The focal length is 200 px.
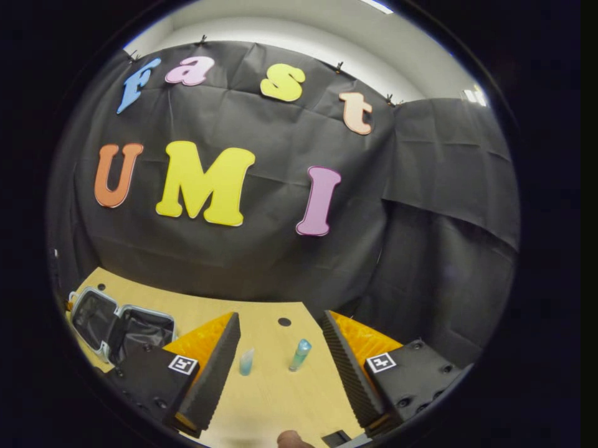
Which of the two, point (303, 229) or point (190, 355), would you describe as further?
point (303, 229)

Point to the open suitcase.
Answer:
(119, 326)

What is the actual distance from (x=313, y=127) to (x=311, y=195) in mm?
347

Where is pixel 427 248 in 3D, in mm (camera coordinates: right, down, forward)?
(598, 125, 759)

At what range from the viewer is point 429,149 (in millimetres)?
762

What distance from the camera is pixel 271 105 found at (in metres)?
0.672

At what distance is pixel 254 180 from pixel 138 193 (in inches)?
19.15

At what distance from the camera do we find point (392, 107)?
3.014 feet

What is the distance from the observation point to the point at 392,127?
926 millimetres

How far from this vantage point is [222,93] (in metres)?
0.588

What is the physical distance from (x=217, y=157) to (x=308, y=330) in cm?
83.8

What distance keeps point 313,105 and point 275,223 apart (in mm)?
627

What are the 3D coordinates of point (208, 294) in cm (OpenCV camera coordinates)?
(-38.5, 34.4, 72.9)

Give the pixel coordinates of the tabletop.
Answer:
(269,397)

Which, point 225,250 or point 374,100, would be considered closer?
point 225,250

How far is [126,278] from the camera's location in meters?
0.604

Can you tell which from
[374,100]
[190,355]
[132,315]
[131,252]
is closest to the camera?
[190,355]

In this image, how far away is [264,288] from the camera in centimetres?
80.7

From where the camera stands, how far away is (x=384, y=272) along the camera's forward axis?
92.7 centimetres
